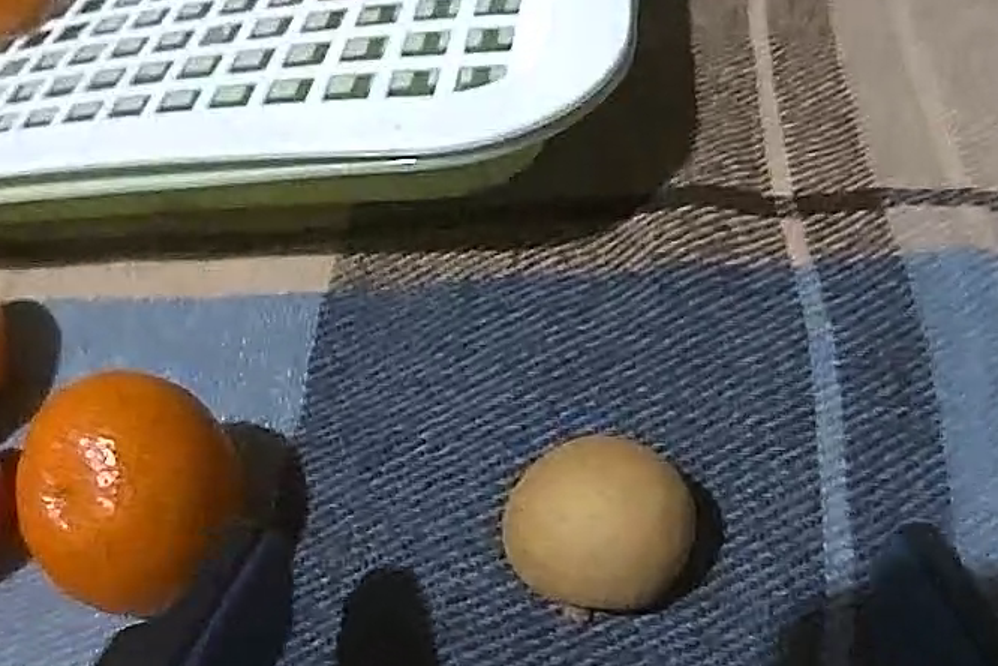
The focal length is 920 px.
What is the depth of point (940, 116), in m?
0.194
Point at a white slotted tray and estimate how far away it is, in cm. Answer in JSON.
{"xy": [194, 69], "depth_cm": 22.4}
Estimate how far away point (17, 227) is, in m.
0.200
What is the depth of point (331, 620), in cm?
13.5
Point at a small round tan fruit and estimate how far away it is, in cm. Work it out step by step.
Location: (601, 516)
Edge pixels: (502, 523), (694, 523)
Apparent size = 694 - 502 = 192 px
True size ≈ 2.7 cm
Depth = focal length * true size / apparent size = 920 * 2.7 / 192 = 12.9 cm
